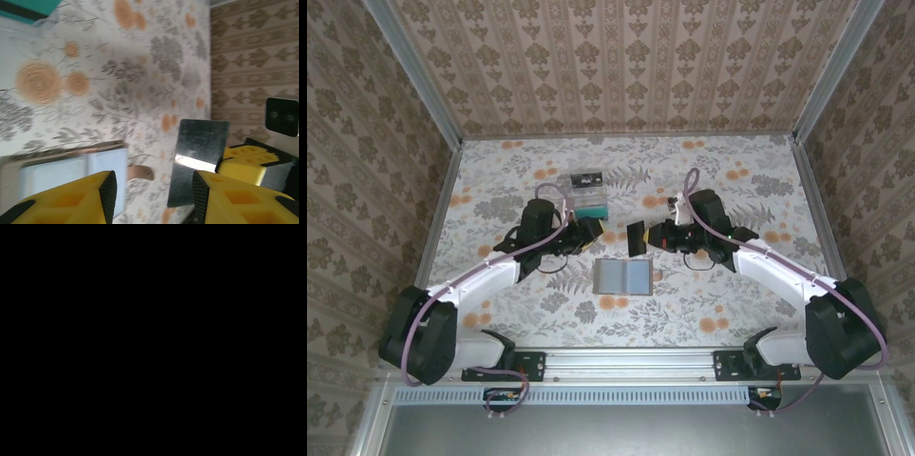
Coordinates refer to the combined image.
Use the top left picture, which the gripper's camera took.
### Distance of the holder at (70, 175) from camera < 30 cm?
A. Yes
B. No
A

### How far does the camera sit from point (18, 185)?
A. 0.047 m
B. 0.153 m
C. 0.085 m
B

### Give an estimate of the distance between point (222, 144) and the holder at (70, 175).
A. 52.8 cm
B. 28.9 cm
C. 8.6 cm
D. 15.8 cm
D

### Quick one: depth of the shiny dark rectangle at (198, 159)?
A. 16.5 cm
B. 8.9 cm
A

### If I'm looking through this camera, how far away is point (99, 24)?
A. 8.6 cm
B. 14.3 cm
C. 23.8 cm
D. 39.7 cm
C

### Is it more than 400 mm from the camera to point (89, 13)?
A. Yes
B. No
B

